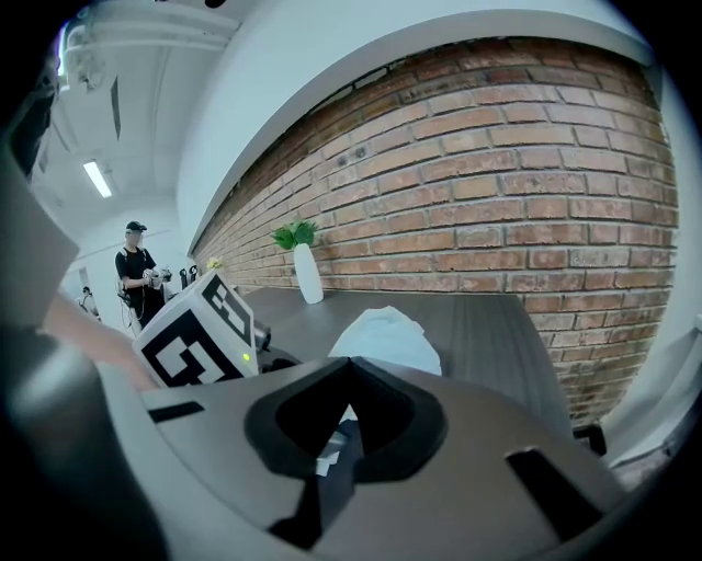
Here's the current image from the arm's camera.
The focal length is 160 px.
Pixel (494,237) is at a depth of 13in.
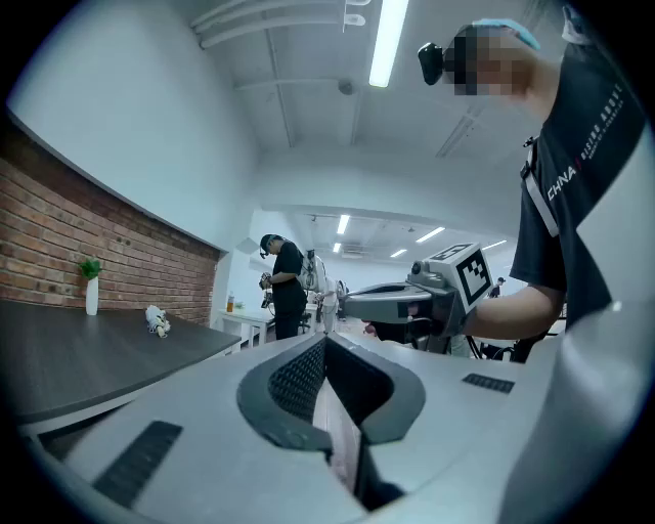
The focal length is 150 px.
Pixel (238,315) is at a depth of 56in.
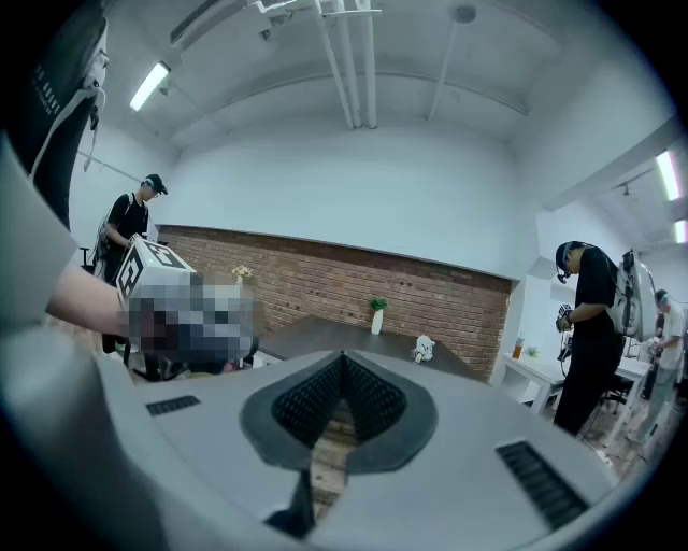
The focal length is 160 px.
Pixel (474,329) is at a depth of 49in.
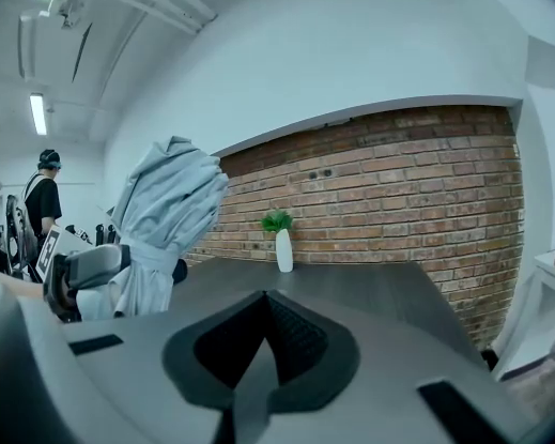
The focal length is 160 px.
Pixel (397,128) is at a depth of 23in.
